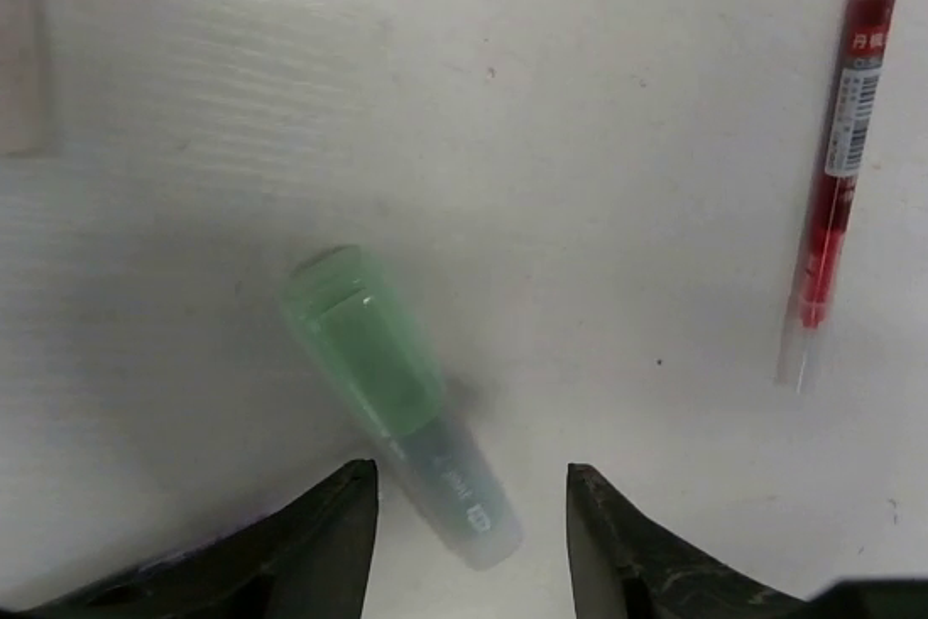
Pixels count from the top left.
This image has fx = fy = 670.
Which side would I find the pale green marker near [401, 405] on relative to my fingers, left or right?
Left
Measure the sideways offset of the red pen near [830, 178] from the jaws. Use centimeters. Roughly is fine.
11 centimeters to the right
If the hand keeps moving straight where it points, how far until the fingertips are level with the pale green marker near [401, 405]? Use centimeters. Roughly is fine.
Around 2 centimeters
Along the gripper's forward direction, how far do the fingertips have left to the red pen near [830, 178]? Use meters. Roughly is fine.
Around 0.10 meters
